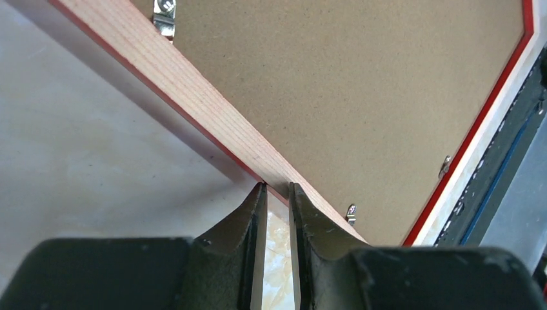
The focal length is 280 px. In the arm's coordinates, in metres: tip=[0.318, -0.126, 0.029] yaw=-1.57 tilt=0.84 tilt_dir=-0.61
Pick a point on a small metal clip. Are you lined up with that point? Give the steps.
Small metal clip: pixel (350, 216)
Spot straight below the gripper: (275, 189)
Error right in the picture ~ 0.084 m
Error up in the picture ~ -0.043 m
Picture right, in the arm's axes = (cos(yaw), sin(yaw)) = (cos(-1.57), sin(-1.57)) = (0.001, -1.000)
Picture up, in the arm's axes = (-sin(yaw), cos(yaw)) = (1.000, 0.001)
Move = error right * picture right + error up * picture up = 0.084 * (0.001, -1.000) + (-0.043) * (1.000, 0.001) = (-0.043, -0.084) m
New position = tip + move = (0.318, -0.126) + (-0.043, -0.084) = (0.275, -0.210) m
Length of the move = sqrt((-0.043)**2 + (-0.084)**2) = 0.094 m
Lined up (within 0.02 m)? 0.094 >= 0.02, so no
